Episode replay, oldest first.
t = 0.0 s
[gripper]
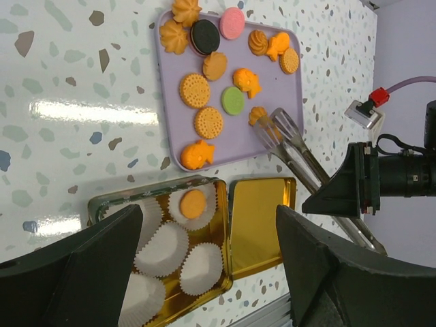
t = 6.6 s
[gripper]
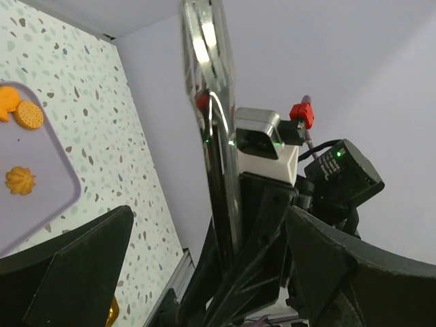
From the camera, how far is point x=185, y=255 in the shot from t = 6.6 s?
91.3 centimetres

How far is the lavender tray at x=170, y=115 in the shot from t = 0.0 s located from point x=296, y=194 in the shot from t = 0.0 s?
33.7 centimetres

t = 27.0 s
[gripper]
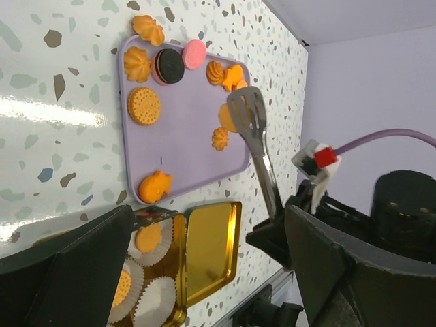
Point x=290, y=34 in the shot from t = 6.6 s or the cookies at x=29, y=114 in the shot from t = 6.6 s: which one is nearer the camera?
The cookies at x=29, y=114 in the shot from t = 6.6 s

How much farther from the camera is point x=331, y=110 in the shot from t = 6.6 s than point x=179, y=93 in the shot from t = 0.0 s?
40.7 centimetres

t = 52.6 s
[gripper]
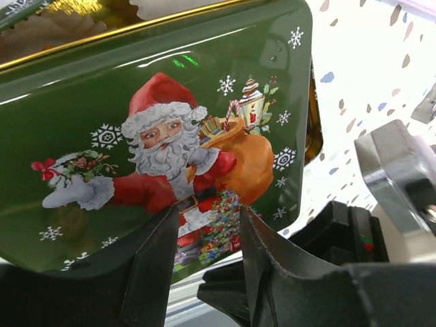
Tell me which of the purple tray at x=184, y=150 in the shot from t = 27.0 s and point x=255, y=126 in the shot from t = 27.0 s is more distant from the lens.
The purple tray at x=184, y=150 in the shot from t = 27.0 s

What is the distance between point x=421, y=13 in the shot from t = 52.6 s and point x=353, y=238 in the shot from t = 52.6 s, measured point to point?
28.7 centimetres

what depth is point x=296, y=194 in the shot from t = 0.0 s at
57.1 centimetres

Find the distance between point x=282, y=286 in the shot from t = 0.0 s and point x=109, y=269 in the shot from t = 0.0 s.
54.0 centimetres

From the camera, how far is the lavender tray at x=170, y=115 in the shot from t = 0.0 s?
36.2 centimetres

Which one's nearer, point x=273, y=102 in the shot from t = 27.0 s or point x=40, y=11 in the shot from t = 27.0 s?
Point x=40, y=11 in the shot from t = 27.0 s

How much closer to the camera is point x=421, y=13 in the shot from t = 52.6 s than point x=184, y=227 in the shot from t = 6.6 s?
64.4 centimetres

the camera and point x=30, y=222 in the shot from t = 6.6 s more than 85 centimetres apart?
No

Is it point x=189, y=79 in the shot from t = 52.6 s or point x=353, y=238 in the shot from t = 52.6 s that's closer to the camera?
Point x=189, y=79 in the shot from t = 52.6 s

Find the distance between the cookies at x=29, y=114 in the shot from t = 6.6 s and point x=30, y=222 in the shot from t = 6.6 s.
17.4 centimetres

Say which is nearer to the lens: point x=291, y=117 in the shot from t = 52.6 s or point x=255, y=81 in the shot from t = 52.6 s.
Point x=255, y=81 in the shot from t = 52.6 s

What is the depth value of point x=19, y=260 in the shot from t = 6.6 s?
7.4 centimetres

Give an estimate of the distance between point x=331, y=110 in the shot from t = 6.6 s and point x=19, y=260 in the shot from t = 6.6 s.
81.8 centimetres

